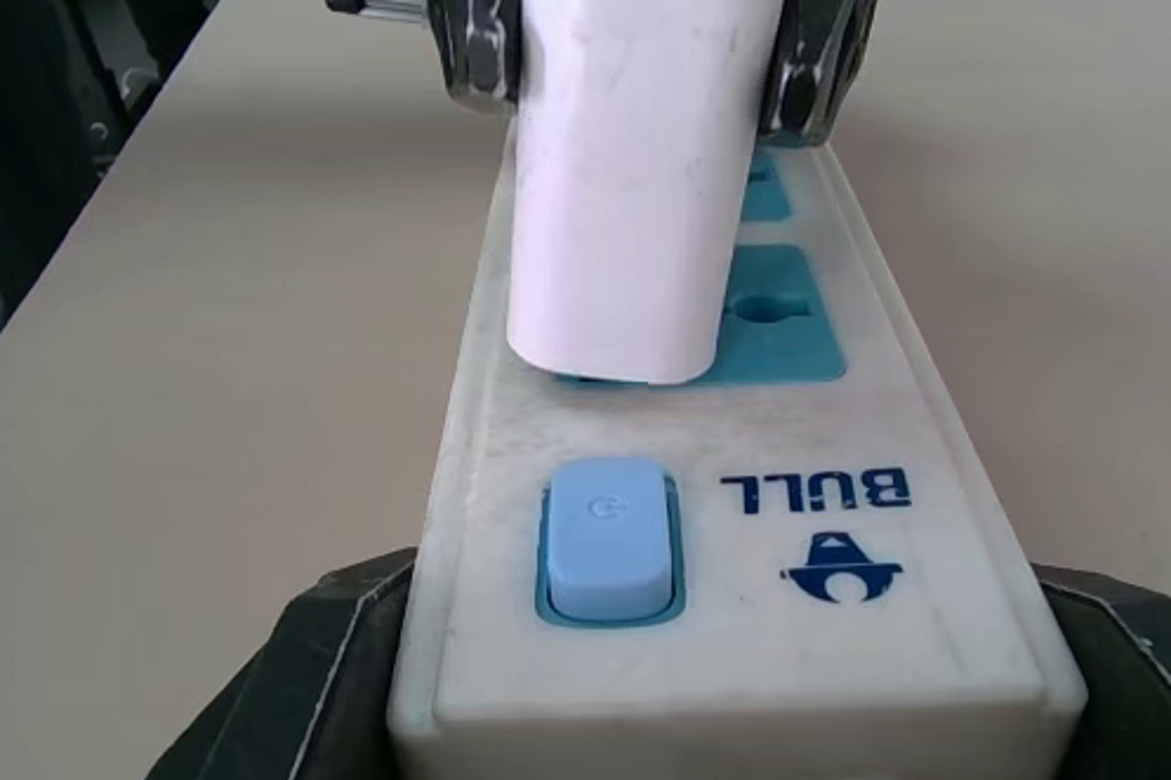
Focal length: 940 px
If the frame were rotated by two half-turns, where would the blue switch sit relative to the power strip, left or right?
Left
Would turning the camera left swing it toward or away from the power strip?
Away from
